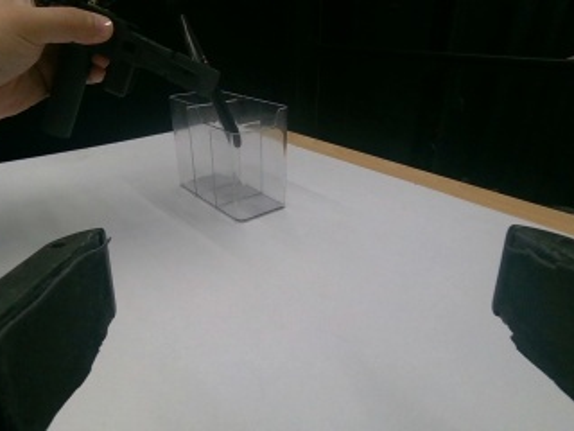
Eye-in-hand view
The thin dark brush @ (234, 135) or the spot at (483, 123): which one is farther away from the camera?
spot at (483, 123)
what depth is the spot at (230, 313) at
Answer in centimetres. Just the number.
25.5
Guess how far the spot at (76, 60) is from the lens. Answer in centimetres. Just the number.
30.5
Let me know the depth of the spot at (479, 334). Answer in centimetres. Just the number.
24.3
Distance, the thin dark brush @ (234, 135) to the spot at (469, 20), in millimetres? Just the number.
1672
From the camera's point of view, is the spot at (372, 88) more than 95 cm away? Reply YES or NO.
YES
